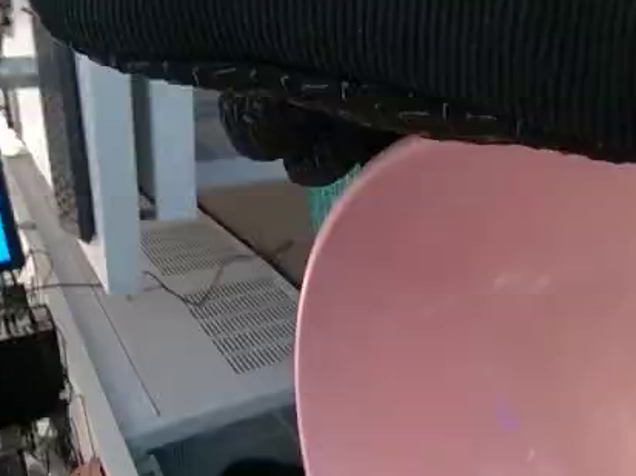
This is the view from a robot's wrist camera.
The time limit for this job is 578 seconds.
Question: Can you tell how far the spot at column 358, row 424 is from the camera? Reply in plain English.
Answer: It's 182 mm away.

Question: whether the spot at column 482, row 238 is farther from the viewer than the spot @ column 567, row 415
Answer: no

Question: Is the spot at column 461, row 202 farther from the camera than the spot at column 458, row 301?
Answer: no

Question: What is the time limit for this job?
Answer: 578 seconds

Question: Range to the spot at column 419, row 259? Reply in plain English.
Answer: 159 mm, roughly.

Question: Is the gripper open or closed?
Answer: Can't tell from this view

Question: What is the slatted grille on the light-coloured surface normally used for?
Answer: Letting air through

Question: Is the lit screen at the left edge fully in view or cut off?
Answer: Cut off by the edge

